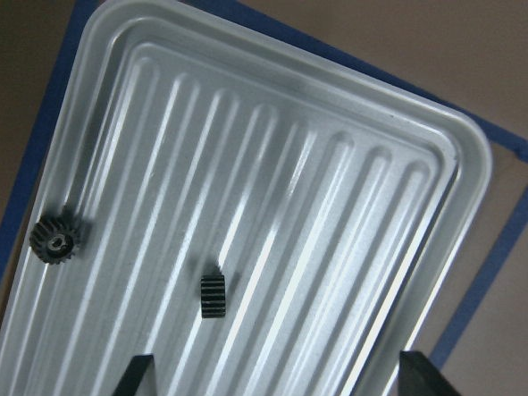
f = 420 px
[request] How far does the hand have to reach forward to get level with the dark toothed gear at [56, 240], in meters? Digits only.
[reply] 0.049
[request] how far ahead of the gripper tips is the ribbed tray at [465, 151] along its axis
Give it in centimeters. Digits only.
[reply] 5.3
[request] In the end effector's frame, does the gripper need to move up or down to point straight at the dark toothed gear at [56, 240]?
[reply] up
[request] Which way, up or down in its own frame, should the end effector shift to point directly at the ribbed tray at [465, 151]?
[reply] up
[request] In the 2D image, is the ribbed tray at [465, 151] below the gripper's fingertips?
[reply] no
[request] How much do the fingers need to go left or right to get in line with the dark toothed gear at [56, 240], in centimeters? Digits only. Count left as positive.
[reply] 10.4
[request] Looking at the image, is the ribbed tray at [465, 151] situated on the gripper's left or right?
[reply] right
